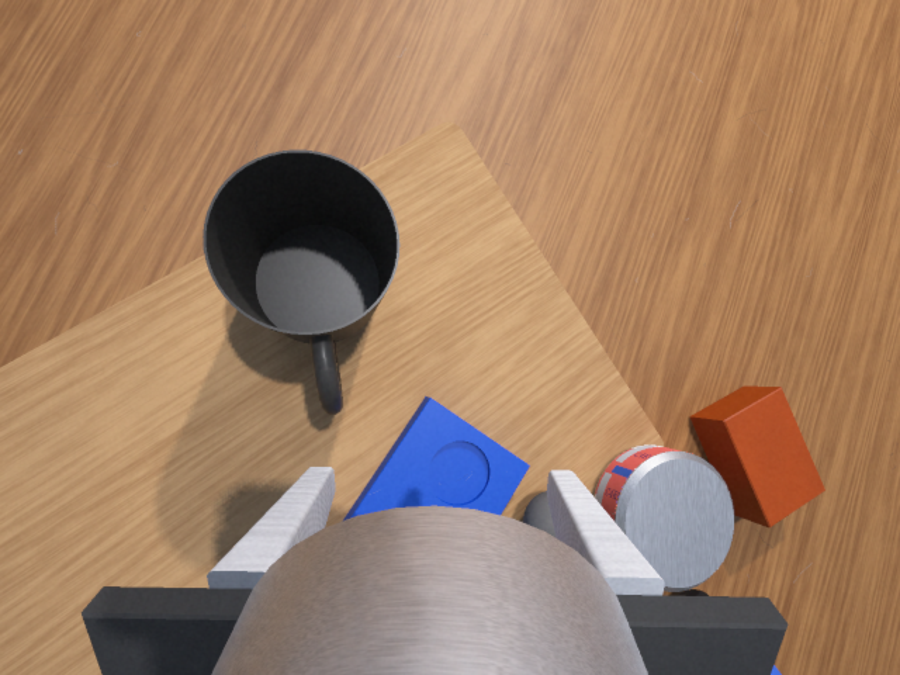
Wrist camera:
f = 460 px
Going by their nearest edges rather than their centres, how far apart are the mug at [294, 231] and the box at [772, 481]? about 9.2 in
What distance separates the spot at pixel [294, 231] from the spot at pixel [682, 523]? about 11.7 in
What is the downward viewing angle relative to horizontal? about 77 degrees
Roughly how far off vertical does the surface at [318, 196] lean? about 1 degree
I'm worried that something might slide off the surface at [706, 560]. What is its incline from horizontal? about 0 degrees
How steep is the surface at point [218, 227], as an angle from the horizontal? about 89 degrees
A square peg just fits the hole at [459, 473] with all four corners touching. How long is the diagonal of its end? about 1.5 in
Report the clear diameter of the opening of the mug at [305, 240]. about 3.0 in
